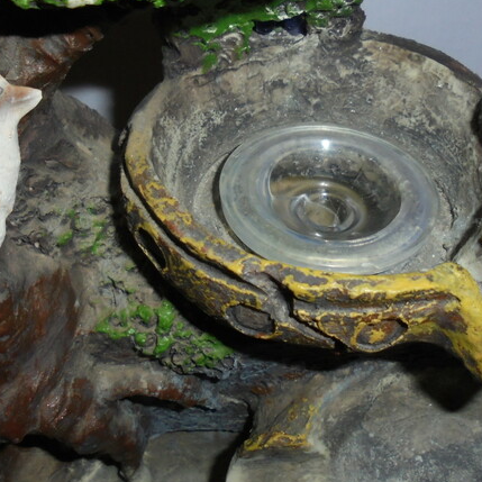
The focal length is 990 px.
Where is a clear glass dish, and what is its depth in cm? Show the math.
Location: (327, 199)
Edges: (219, 181), (435, 215)
Size in pixels = √((435 − 219)² + (215 − 181)²) = 219 px
Actual size ≈ 6.4 cm
Depth = focal length × actual size ÷ size in pixels = 990 × 6.4 ÷ 219 = 28.9 cm
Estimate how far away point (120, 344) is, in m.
0.294
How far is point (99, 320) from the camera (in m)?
0.292
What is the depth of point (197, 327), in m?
0.290
